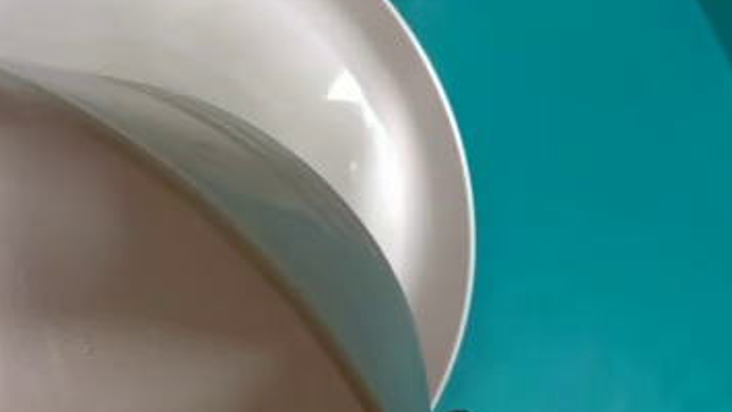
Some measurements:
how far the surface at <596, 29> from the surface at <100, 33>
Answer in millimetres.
136 millimetres.

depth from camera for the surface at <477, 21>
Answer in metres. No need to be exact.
0.19 metres.

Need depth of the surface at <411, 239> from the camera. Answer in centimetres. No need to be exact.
18 centimetres.

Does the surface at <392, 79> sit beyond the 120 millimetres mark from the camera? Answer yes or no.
Yes.

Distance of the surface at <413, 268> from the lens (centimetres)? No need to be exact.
18 centimetres.

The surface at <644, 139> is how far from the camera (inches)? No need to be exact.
8 inches.

